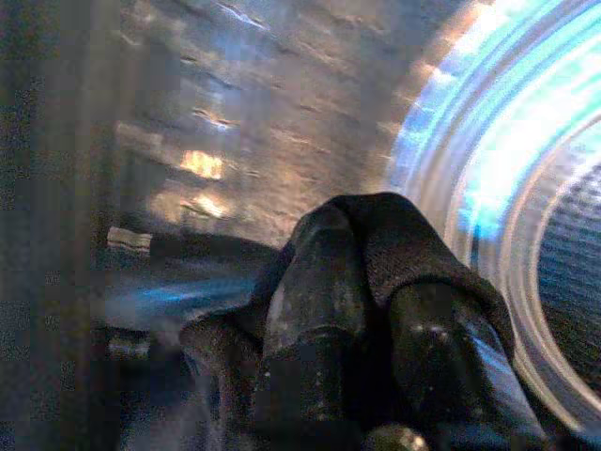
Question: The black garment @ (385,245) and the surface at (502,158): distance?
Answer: About 16.5 in.

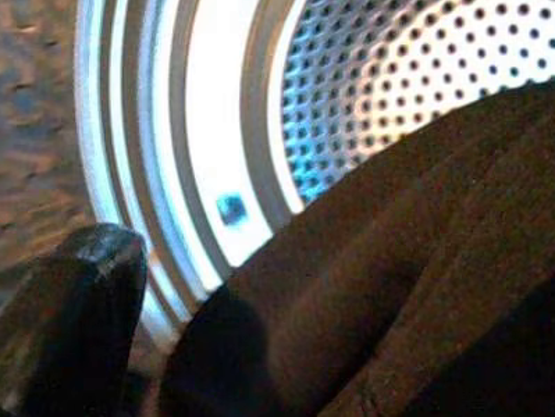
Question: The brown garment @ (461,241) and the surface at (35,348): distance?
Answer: About 2.1 in.

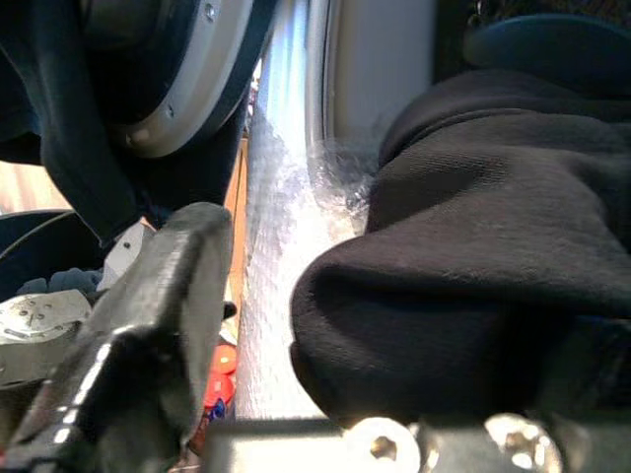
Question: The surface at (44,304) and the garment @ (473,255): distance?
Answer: About 12.6 in.

